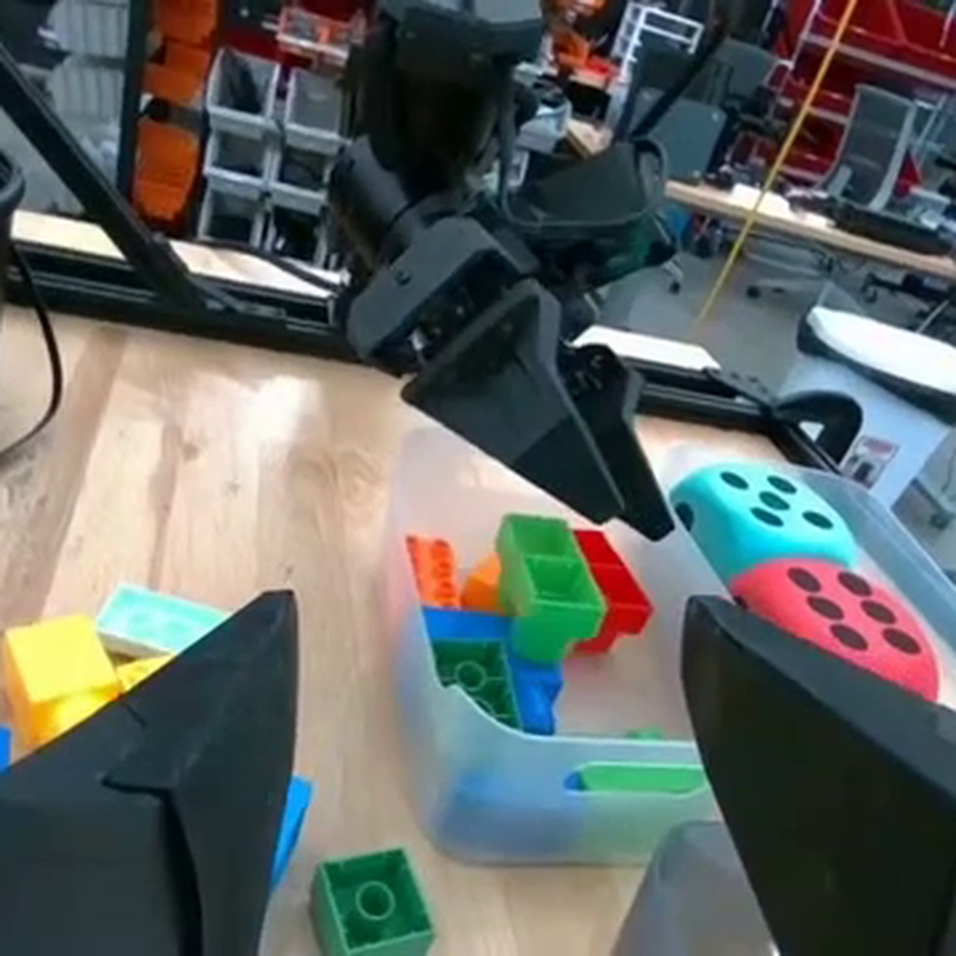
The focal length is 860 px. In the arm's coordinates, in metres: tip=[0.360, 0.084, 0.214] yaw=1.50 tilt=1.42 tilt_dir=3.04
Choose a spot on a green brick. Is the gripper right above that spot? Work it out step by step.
Green brick: at (545, 577)
Spot straight below the gripper: below the picture
Gap right in the picture ≈ 0.072 m
Gap up in the picture ≈ 0.213 m
Picture right, in the arm's axes = (cos(yaw), sin(yaw)) = (cos(1.50), sin(1.50)) = (0.071, 0.997)
Picture up, in the arm's axes = (-sin(yaw), cos(yaw)) = (-0.997, 0.071)
Move = gap right · picture right + gap up · picture up = 0.072 · (0.071, 0.997) + 0.213 · (-0.997, 0.071) = (-0.207, 0.087) m
New position = tip + move = (0.360, 0.084) + (-0.207, 0.087) = (0.153, 0.171) m
Length of the move = √((-0.207)² + 0.087²) = 0.225 m
Lined up (within 0.02 m)? 0.225 ≥ 0.02, so no
